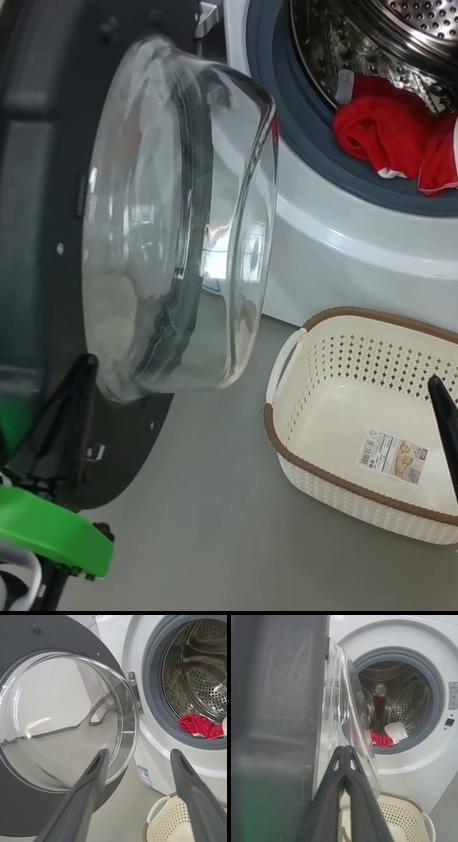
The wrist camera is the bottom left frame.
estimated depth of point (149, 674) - 42.6 cm
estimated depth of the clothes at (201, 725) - 41.3 cm
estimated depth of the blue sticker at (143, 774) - 66.2 cm
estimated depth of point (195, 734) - 40.8 cm
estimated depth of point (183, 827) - 47.0 cm
